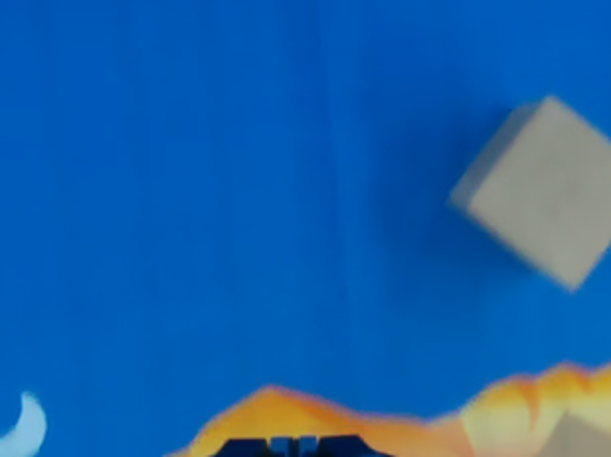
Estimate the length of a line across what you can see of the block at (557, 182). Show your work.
Physical size ≈ 6.1 cm
Edge pixels: (509, 246), (597, 132)
Apparent size = √((597 - 509)² + (246 - 132)²) = 144 px
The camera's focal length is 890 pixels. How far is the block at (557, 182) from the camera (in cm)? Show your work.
Depth = focal length · physical size / apparent size = 890 · 6.1 / 144 = 37.7 cm
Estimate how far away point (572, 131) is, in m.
0.382
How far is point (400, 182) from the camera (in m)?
0.444
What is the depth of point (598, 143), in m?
0.382
